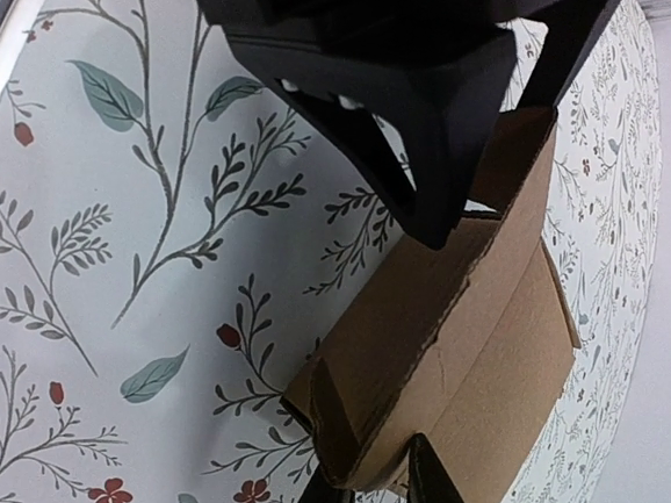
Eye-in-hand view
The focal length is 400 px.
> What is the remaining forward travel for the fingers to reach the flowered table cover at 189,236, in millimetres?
56 millimetres in the pointing direction.
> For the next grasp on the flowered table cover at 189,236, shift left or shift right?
The answer is left.
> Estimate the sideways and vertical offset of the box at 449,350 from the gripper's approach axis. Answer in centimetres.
To center the box at 449,350 on the tool axis, the gripper moves 1.7 centimetres right and 2.7 centimetres up.
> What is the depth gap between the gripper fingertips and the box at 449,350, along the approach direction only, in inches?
I'd say 0.3 inches.
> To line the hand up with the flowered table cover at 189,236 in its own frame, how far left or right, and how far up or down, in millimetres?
Move the gripper 65 millimetres left and 36 millimetres up.
